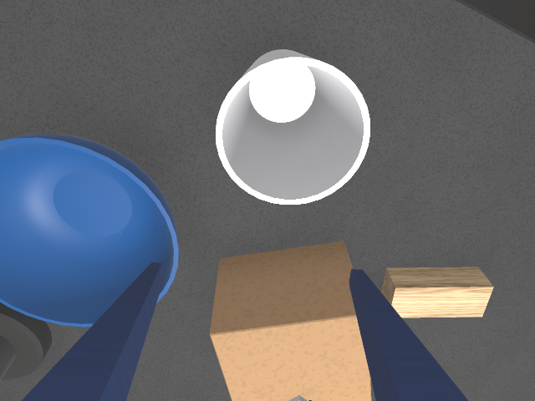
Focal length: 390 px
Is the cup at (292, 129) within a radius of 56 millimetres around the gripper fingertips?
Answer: Nope
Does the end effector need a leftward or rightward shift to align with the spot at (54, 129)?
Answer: left
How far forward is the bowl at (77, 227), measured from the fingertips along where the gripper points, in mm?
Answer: 143
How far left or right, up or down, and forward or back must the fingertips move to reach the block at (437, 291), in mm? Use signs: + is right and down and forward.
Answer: +140, +125, +131
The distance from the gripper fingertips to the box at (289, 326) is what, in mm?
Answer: 125
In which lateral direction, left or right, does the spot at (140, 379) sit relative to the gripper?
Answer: left
